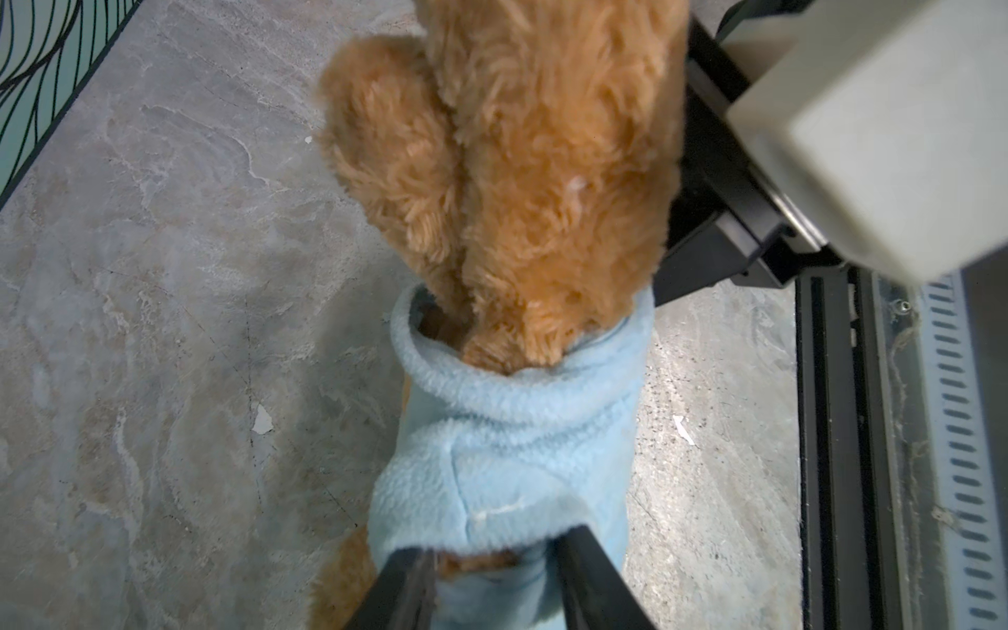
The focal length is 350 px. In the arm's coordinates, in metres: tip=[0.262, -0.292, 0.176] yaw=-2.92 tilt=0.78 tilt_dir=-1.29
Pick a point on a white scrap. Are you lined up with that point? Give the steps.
White scrap: at (264, 421)
Where the gripper would land if lowered straight down: (493, 528)
Error right in the picture ≈ -0.184 m
Error up in the picture ≈ 0.038 m
Picture right, in the arm's axes = (cos(yaw), sin(yaw)) = (cos(-2.92), sin(-2.92)) = (-0.976, -0.220)
Picture up, in the arm's axes = (-sin(yaw), cos(yaw)) = (0.220, -0.976)
Move = error right × picture right + error up × picture up = -0.184 × (-0.976, -0.220) + 0.038 × (0.220, -0.976) = (0.188, 0.003) m
New position = tip + move = (0.262, -0.292) + (0.188, 0.003) = (0.450, -0.289) m
Distance to move = √(0.188² + 0.003²) = 0.188 m
Lined up (within 0.02 m)? 0.188 ≥ 0.02, so no
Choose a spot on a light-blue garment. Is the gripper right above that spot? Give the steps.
Light-blue garment: at (509, 466)
Where the gripper would land if lowered straight down: (493, 528)
Error right in the picture ≈ 0.004 m
Error up in the picture ≈ 0.015 m
Picture right, in the arm's axes = (cos(yaw), sin(yaw)) = (cos(-2.92), sin(-2.92)) = (-0.976, -0.220)
Picture up, in the arm's axes = (-sin(yaw), cos(yaw)) = (0.220, -0.976)
Move = error right × picture right + error up × picture up = 0.004 × (-0.976, -0.220) + 0.015 × (0.220, -0.976) = (-0.001, -0.016) m
New position = tip + move = (0.262, -0.292) + (-0.001, -0.016) = (0.261, -0.308) m
Distance to move = √((-0.001)² + (-0.016)²) = 0.016 m
Lined up (within 0.02 m)? 0.016 < 0.02, so yes
